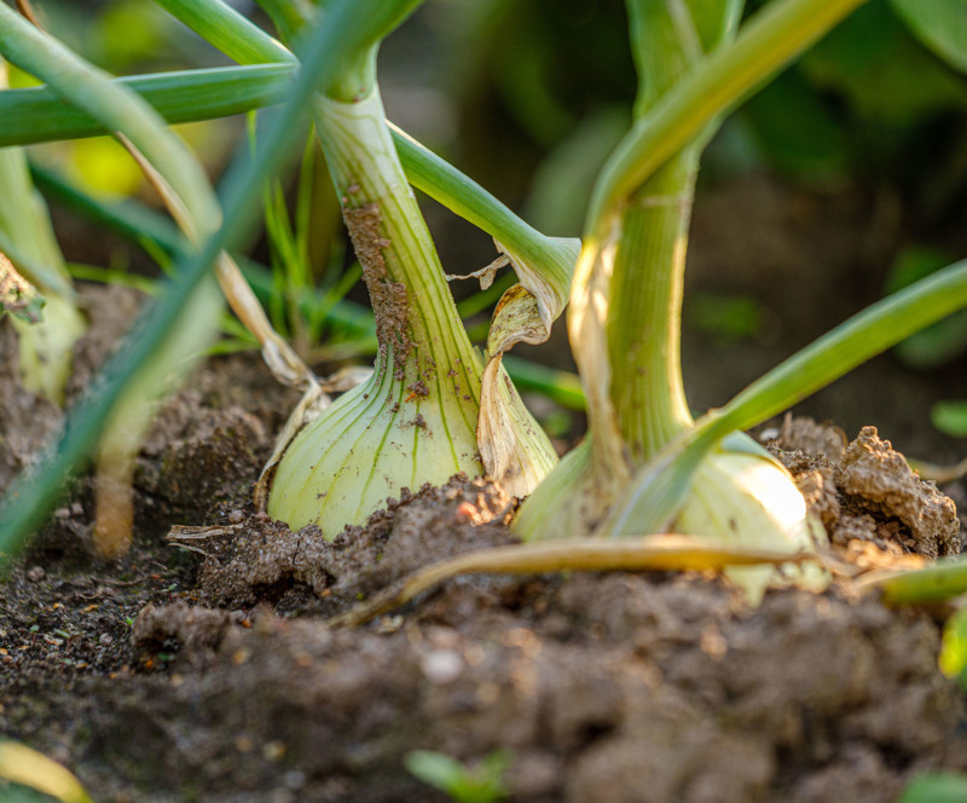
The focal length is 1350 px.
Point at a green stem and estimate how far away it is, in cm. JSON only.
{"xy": [650, 311], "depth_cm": 33.7}
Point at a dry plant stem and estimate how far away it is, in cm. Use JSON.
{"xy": [571, 560], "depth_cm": 31.4}
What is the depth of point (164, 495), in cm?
49.7
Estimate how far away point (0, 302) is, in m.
0.457
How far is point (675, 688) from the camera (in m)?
0.298
